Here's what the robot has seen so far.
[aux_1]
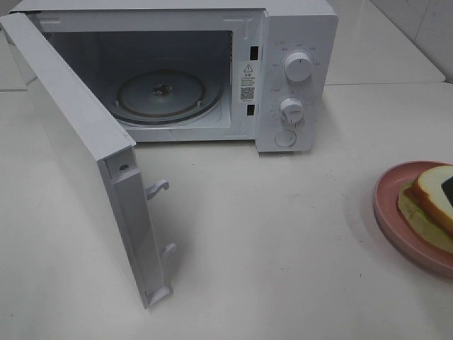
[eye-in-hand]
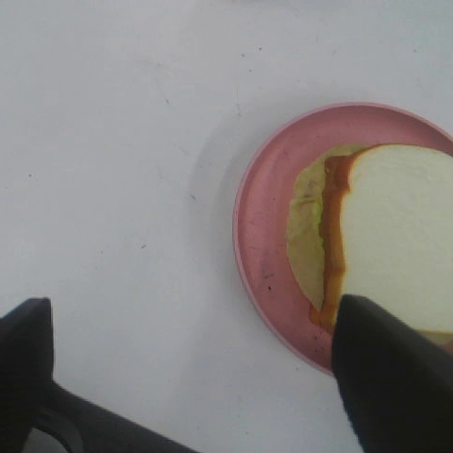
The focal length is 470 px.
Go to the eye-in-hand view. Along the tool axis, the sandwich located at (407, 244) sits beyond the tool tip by 0.182 m.
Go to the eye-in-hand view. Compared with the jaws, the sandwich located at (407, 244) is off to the right.
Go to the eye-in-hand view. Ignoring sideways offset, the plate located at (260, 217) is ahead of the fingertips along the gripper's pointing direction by 0.230 m.
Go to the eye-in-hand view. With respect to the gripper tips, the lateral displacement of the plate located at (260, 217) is 0.056 m right.
